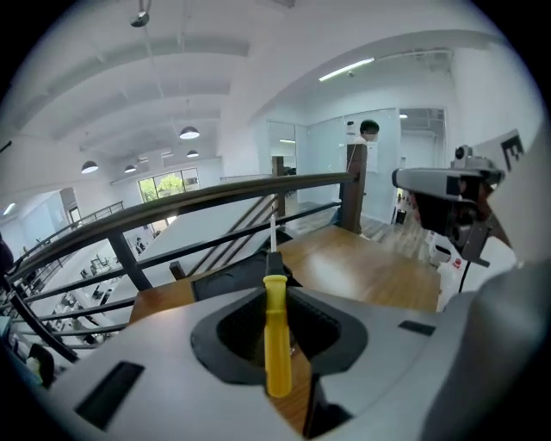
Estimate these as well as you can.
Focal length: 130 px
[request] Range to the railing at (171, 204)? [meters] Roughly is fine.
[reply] 0.41 meters
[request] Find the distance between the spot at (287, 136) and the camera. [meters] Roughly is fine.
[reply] 3.55 meters
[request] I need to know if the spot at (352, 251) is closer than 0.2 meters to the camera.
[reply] No
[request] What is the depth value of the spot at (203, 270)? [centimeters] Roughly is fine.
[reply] 211 centimeters
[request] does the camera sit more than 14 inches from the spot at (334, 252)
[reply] Yes
